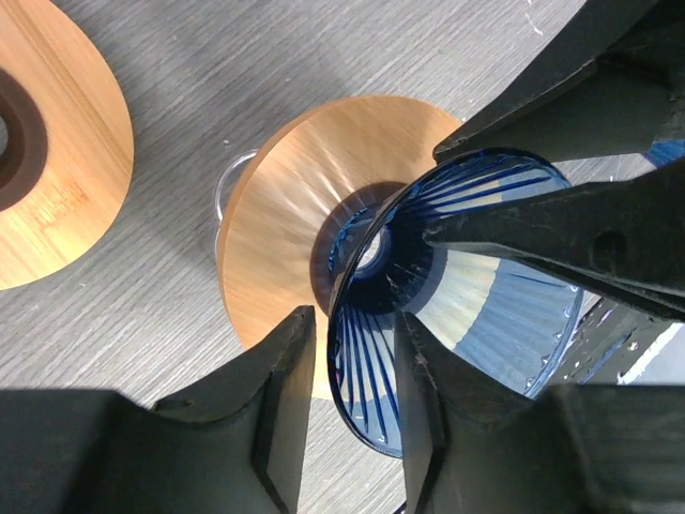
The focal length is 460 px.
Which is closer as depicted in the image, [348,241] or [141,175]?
[348,241]

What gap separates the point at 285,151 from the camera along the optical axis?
14.9 cm

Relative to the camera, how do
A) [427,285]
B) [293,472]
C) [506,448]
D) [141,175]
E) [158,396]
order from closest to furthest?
[506,448], [293,472], [427,285], [141,175], [158,396]

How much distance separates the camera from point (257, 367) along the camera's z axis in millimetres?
94

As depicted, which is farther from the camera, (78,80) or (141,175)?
(141,175)

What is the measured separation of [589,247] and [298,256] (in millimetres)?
98

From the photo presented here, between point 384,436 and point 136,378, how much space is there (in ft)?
0.551

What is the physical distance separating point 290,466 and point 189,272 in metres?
0.159

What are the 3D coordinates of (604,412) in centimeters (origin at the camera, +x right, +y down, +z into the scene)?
(1.9, 1.1, 3.3)

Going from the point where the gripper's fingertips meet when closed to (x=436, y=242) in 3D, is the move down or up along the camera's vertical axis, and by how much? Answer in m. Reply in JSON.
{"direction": "up", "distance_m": 0.023}

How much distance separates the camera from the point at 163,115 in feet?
0.711

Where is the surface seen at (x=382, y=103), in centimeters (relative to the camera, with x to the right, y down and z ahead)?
(1.4, -5.3, 15.9)

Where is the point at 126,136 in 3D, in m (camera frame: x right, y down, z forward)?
(-0.087, -0.049, 0.190)

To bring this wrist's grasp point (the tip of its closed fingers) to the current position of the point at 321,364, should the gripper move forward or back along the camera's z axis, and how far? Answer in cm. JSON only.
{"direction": "forward", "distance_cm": 2.7}

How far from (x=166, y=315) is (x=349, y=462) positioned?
0.176 meters

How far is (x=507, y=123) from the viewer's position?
0.117 metres

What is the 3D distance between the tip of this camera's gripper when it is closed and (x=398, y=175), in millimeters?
55

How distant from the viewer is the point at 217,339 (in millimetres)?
261

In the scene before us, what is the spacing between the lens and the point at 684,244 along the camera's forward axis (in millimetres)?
64

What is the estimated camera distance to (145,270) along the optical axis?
234 mm

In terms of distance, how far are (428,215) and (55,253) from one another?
0.151 meters

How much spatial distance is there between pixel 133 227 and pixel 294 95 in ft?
0.339

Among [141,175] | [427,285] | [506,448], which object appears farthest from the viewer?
[141,175]

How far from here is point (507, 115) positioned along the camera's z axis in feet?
0.379

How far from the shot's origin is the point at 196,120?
223mm

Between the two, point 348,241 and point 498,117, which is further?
point 348,241

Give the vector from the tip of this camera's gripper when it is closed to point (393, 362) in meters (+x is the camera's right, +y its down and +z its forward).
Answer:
(0.013, 0.016, 0.003)
